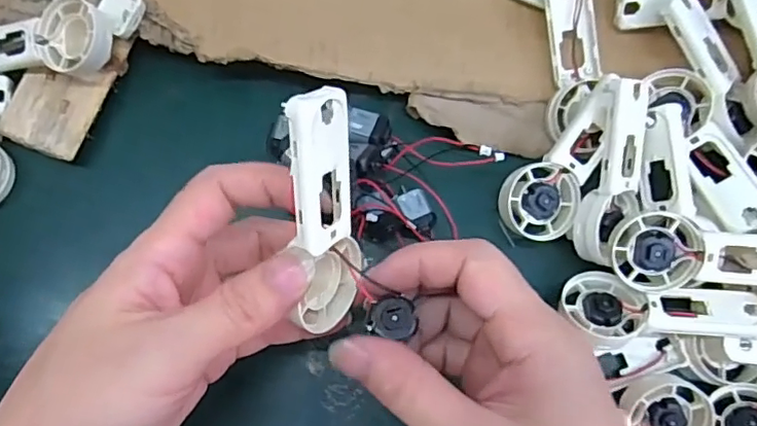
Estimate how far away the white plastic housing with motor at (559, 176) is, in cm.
30.5
